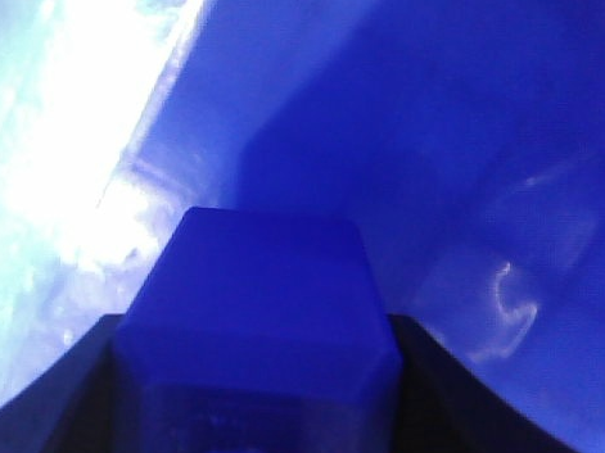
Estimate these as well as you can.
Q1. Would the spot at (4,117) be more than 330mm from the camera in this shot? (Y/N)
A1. N

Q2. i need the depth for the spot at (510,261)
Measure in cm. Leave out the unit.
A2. 15.8

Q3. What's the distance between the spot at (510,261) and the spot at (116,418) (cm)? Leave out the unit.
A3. 10.0

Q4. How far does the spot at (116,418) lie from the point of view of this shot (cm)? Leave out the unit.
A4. 10.2

